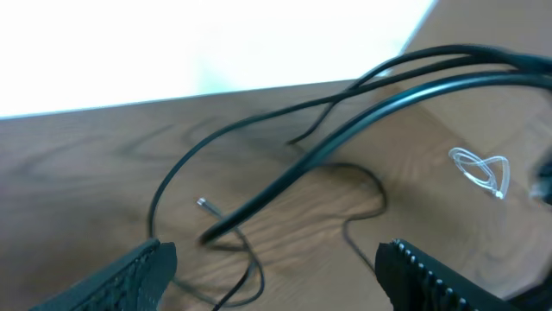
Q: I need the actual distance from pixel (434, 21) to pixel (407, 202), not the on-screen one.
1. 0.073 meters 2. 0.305 meters 3. 0.150 meters 4. 0.622 meters
A: 4.
Q: what is distance between pixel (208, 54) and pixel (299, 229)
1. 0.612 meters 2. 1.132 meters 3. 0.331 meters
A: 3.
Q: Based on this photo, what's the distance between pixel (134, 220) and pixel (397, 130)?
1. 1.630 meters 2. 0.665 meters 3. 0.425 meters 4. 1.041 meters
A: 2.
Q: camera to pixel (397, 130) distance pls
1. 0.756 meters 2. 1.061 meters 3. 0.538 meters
A: 1.
Q: Need depth of pixel (434, 21) from the camera.
1. 0.563 meters 2. 0.845 meters
A: 2.
